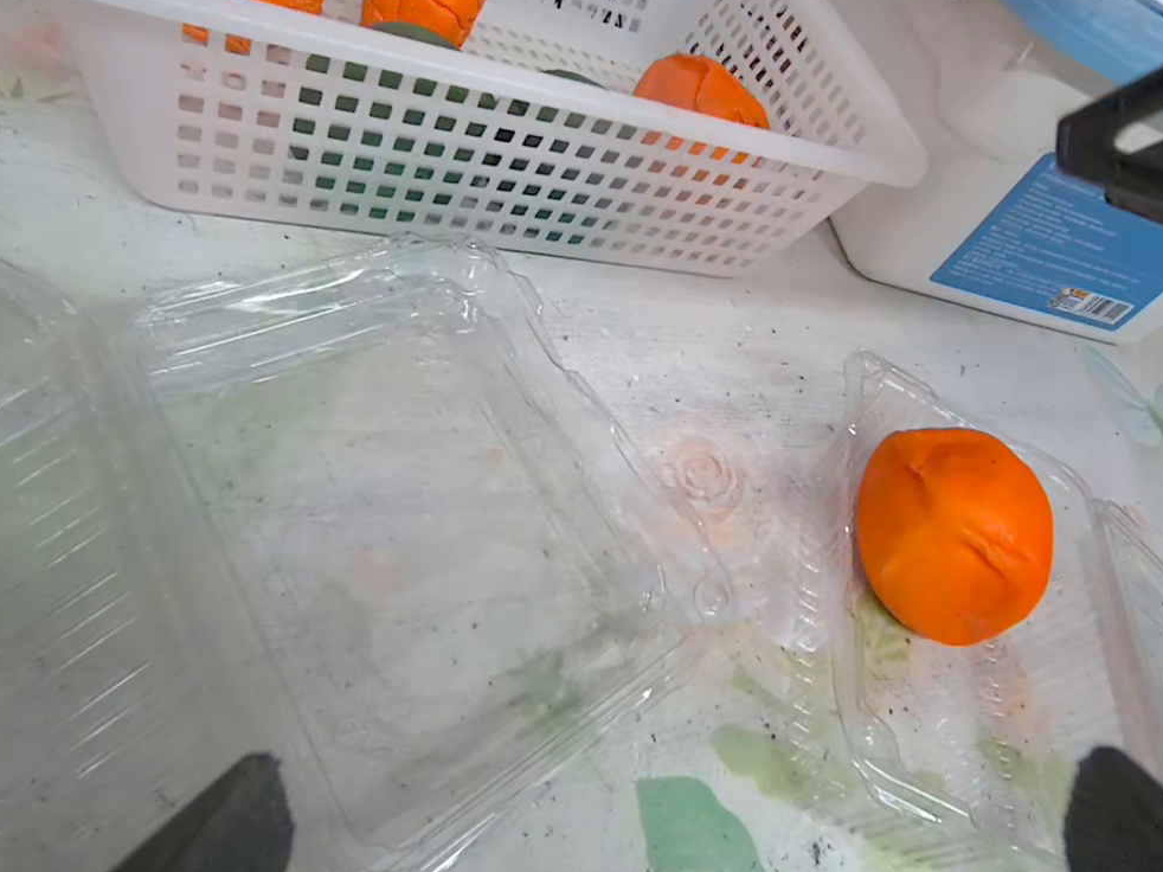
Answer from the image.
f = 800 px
Question: Width across the orange fruit seen at column 955, row 513, please. Tell me briefly.
Answer: The orange fruit seen at column 955, row 513: about 0.073 m.

Question: i need the depth for the container seen at column 1002, row 14
Tell me briefly.
Answer: Its depth is about 0.379 m.

